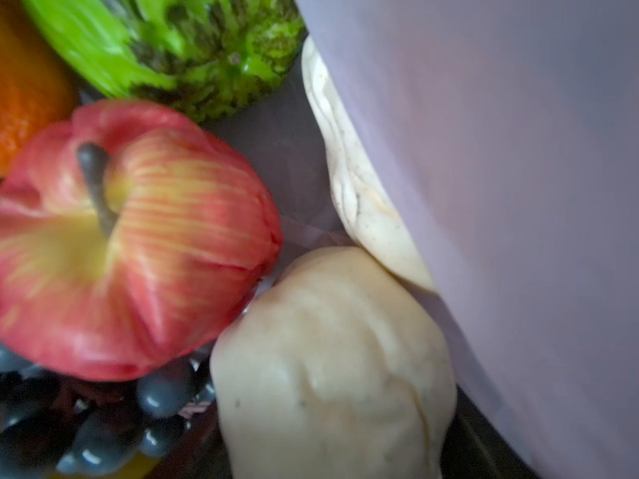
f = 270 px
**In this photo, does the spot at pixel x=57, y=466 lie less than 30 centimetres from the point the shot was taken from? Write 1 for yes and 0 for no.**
1

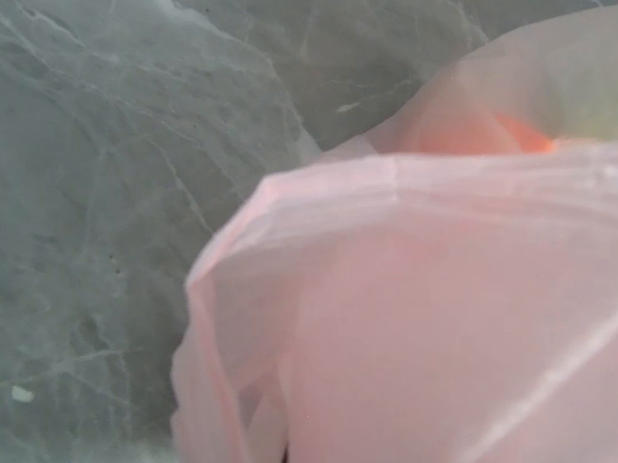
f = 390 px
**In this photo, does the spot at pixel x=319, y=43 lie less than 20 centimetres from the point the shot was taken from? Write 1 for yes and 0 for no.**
1

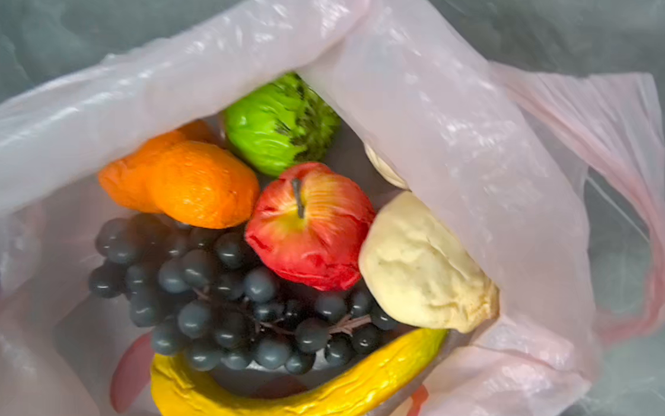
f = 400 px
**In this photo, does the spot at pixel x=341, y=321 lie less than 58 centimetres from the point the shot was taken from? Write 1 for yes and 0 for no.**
1

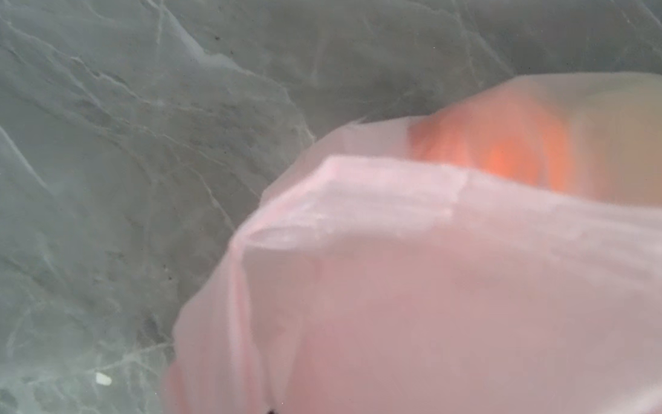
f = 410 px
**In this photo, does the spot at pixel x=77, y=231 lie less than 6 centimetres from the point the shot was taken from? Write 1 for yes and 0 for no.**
0

